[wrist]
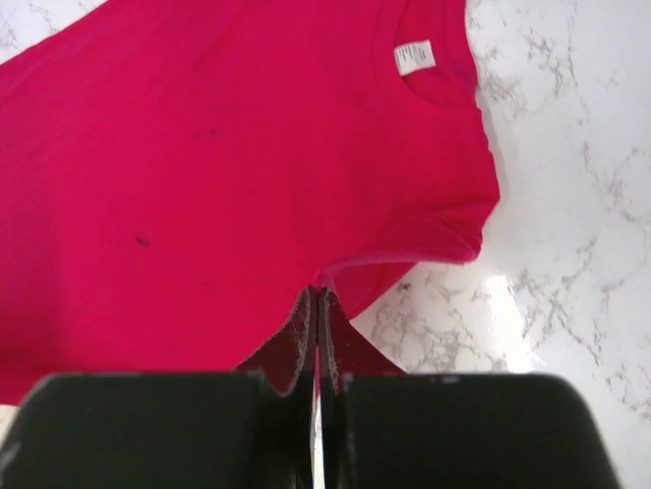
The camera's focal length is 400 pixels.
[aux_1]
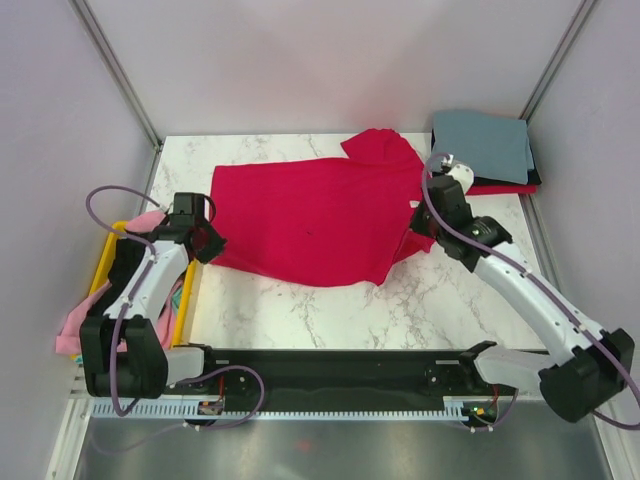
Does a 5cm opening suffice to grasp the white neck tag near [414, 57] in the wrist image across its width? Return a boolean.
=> true
